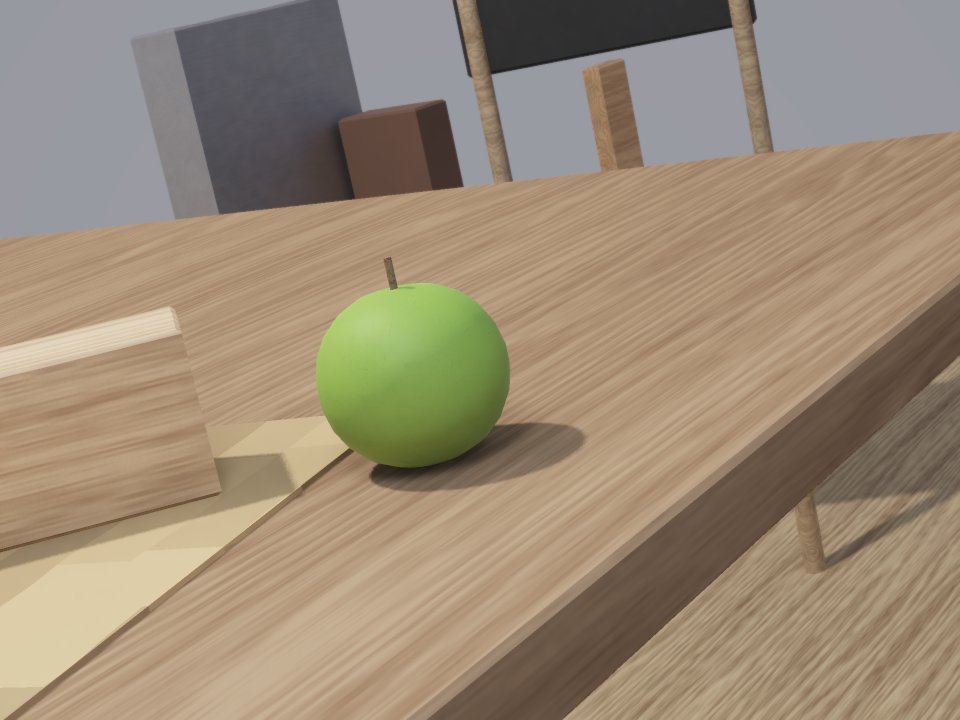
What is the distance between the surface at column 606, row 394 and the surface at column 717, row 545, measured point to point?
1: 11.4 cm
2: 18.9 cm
1
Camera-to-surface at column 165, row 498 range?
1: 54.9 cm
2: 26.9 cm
1
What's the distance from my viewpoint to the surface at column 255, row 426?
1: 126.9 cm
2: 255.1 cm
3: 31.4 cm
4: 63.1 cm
4
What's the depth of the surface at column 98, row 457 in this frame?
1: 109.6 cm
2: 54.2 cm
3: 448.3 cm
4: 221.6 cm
2
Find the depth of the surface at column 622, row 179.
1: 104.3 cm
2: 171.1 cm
1
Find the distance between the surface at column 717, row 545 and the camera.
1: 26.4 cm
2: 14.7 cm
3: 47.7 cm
3
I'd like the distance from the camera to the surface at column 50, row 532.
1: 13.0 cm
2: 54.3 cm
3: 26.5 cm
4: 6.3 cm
2
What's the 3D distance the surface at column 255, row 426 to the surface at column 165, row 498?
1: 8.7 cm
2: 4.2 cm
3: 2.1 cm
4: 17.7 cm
1
